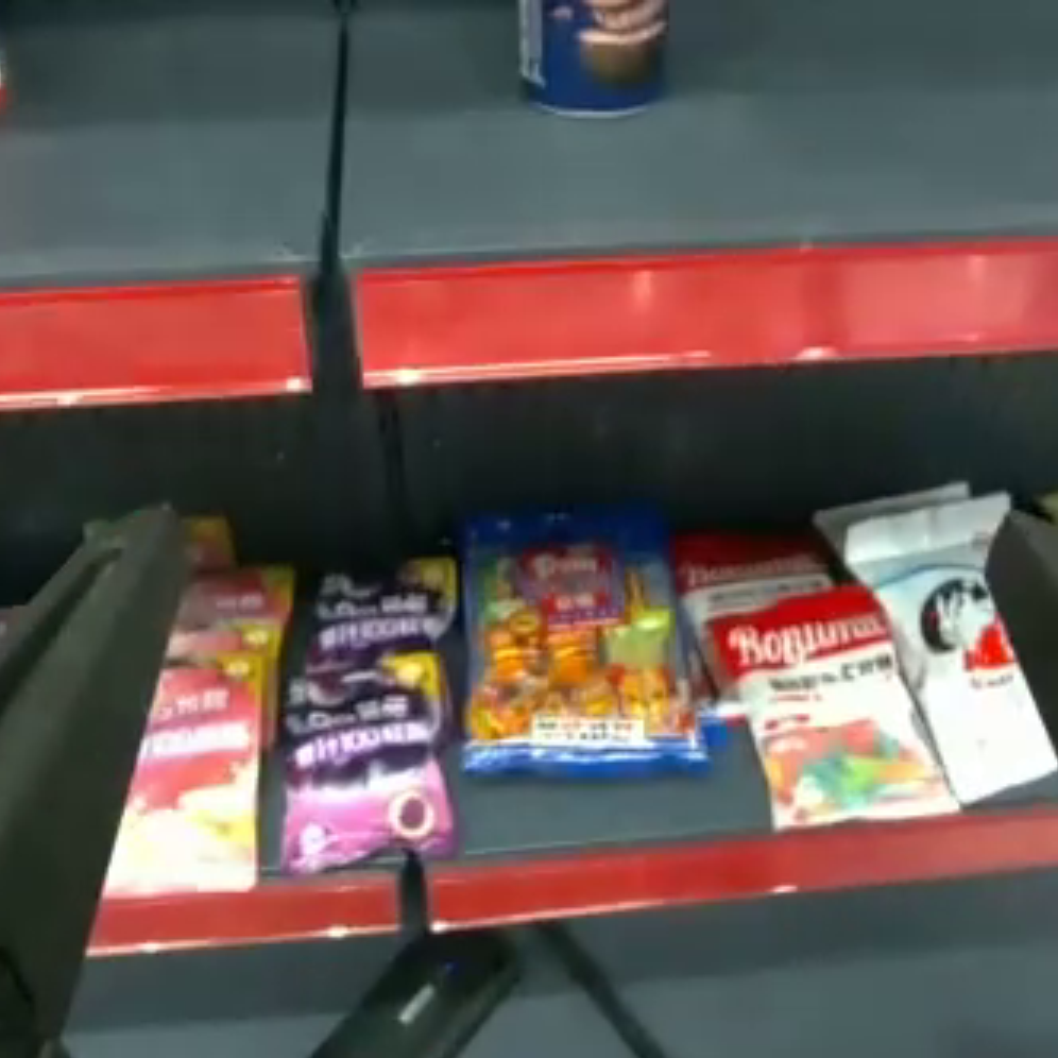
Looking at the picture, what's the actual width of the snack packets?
about 145 mm
